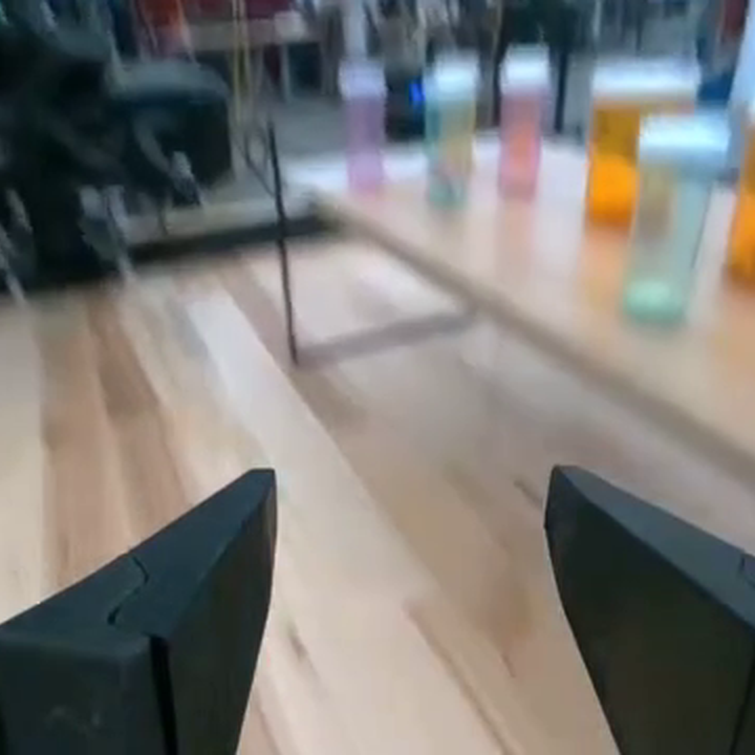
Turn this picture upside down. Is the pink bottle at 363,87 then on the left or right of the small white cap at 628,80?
Right.

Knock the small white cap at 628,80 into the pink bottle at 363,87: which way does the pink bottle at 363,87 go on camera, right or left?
Left.

